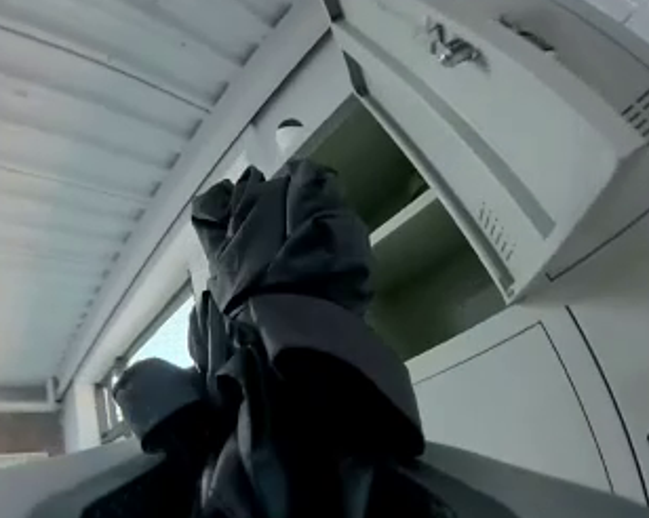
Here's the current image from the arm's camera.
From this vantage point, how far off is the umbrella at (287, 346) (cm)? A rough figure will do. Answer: 9 centimetres
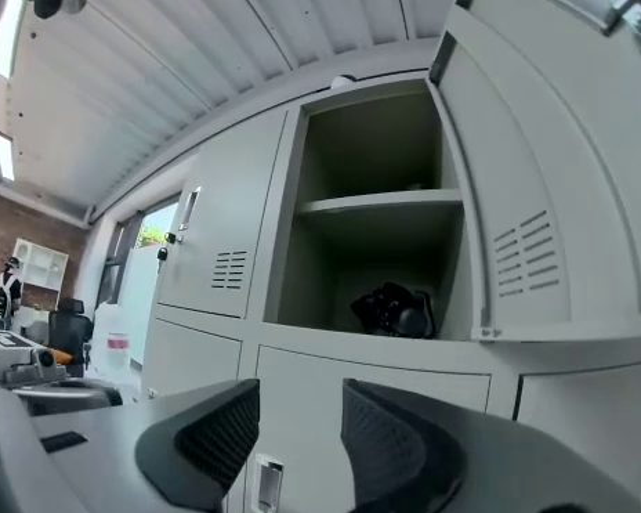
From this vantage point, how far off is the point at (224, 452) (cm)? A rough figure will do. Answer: 6 centimetres
